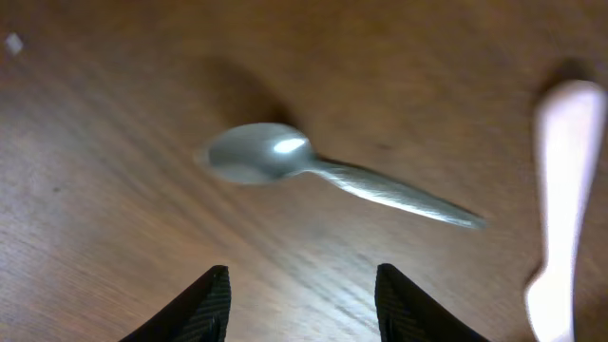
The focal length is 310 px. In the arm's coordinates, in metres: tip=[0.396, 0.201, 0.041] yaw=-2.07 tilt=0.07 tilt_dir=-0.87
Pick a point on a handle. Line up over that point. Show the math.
Handle: at (357, 180)
Spot straight below the gripper: (300, 203)
Gap right in the picture ≈ 0.026 m
Gap up in the picture ≈ 0.012 m
Picture right, in the arm's axes = (cos(yaw), sin(yaw)) = (cos(-2.07), sin(-2.07)) = (-0.479, -0.878)
Picture up, in the arm's axes = (-sin(yaw), cos(yaw)) = (0.878, -0.479)
Move = gap right * picture right + gap up * picture up = 0.026 * (-0.479, -0.878) + 0.012 * (0.878, -0.479) = (-0.002, -0.029) m
New position = tip + move = (0.396, 0.201) + (-0.002, -0.029) = (0.394, 0.172) m
Length of the move = sqrt((-0.002)^2 + (-0.029)^2) = 0.029 m
Lined up before moving (within 0.02 m)? 0.029 >= 0.02, so no
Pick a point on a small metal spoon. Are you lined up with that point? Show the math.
Small metal spoon: at (260, 153)
Spot straight below the gripper: (300, 203)
Gap right in the picture ≈ -0.017 m
Gap up in the picture ≈ 0.026 m
Picture right, in the arm's axes = (cos(yaw), sin(yaw)) = (cos(-2.07), sin(-2.07)) = (-0.479, -0.878)
Picture up, in the arm's axes = (-sin(yaw), cos(yaw)) = (0.878, -0.479)
Move = gap right * picture right + gap up * picture up = -0.017 * (-0.479, -0.878) + 0.026 * (0.878, -0.479) = (0.031, 0.002) m
New position = tip + move = (0.396, 0.201) + (0.031, 0.002) = (0.427, 0.203) m
Length of the move = sqrt(0.031^2 + 0.002^2) = 0.031 m
Lined up (within 0.02 m)? 0.031 >= 0.02, so no
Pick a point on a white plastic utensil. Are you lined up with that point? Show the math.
White plastic utensil: at (571, 113)
Spot straight below the gripper: (300, 203)
Gap right in the picture ≈ 0.109 m
Gap up in the picture ≈ 0.044 m
Picture right, in the arm's axes = (cos(yaw), sin(yaw)) = (cos(-2.07), sin(-2.07)) = (-0.479, -0.878)
Picture up, in the arm's axes = (-sin(yaw), cos(yaw)) = (0.878, -0.479)
Move = gap right * picture right + gap up * picture up = 0.109 * (-0.479, -0.878) + 0.044 * (0.878, -0.479) = (-0.014, -0.117) m
New position = tip + move = (0.396, 0.201) + (-0.014, -0.117) = (0.382, 0.084) m
Length of the move = sqrt((-0.014)^2 + (-0.117)^2) = 0.118 m
Lined up (within 0.02 m)? 0.118 >= 0.02, so no
